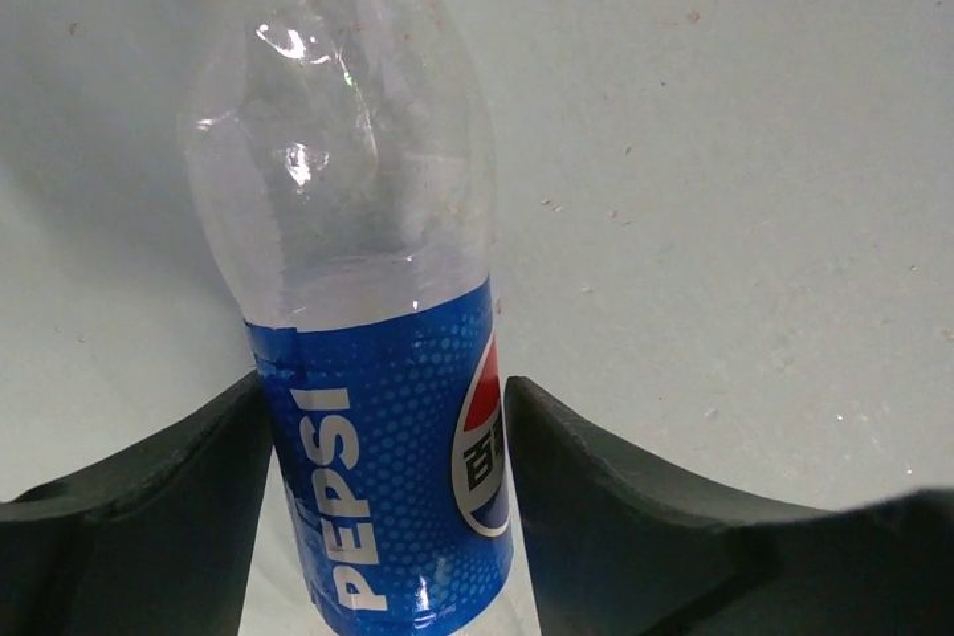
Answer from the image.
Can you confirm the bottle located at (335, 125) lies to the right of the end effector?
No
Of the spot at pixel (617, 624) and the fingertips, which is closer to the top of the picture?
The fingertips
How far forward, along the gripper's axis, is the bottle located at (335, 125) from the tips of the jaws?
About 4.8 centimetres
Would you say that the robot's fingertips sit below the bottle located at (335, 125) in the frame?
Yes
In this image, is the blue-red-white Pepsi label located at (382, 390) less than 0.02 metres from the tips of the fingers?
No
